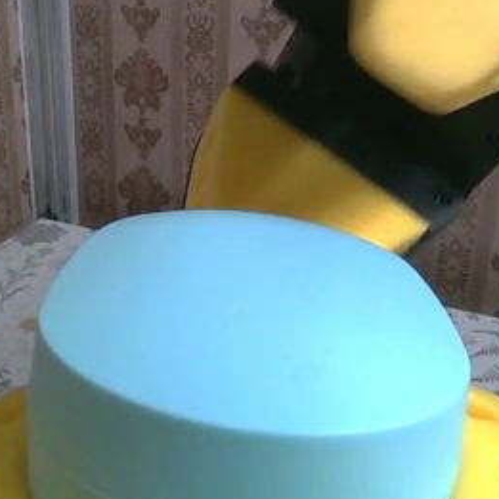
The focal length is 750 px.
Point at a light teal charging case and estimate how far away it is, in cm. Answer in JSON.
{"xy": [249, 392], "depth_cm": 5.2}
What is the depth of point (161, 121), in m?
0.83
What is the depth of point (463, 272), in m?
0.74
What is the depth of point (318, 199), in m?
0.16
